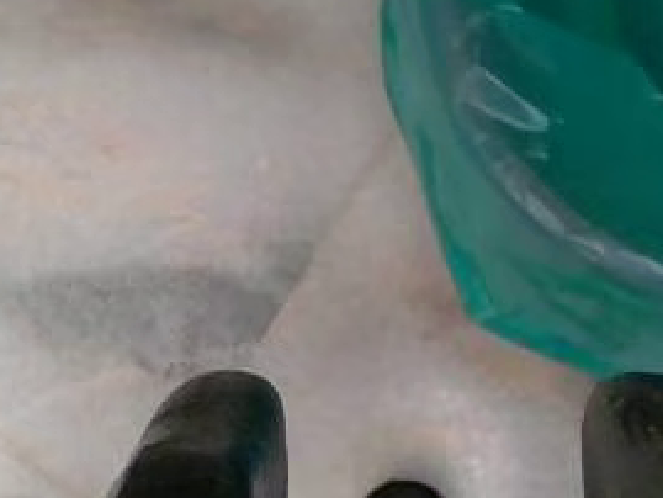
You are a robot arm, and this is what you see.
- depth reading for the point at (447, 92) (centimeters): 39.0
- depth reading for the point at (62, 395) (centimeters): 65.6
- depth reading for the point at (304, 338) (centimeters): 65.1
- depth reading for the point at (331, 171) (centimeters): 67.3
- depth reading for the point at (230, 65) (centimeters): 69.4
